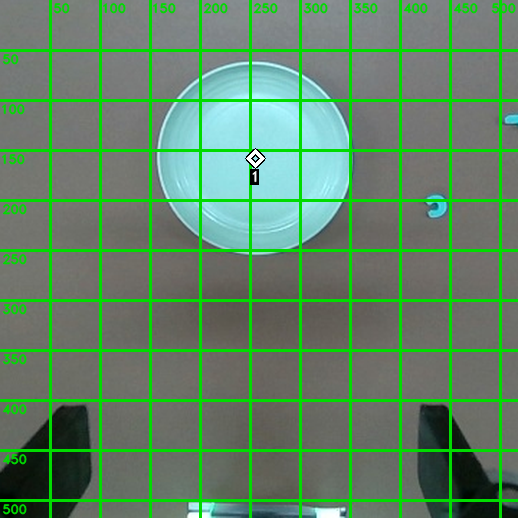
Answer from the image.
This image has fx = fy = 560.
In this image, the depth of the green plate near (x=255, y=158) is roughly 23.1 inches.
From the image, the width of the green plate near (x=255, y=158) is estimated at 7.8 inches.
